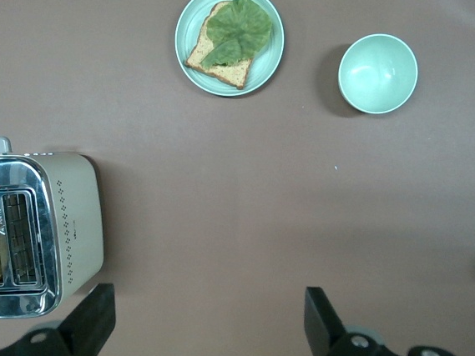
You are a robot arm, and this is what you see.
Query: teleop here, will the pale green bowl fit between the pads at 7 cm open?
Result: No.
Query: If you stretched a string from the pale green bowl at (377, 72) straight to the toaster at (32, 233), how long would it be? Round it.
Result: About 64 cm.
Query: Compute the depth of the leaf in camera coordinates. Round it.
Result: About 58 cm.
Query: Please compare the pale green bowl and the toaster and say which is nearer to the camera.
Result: The toaster.
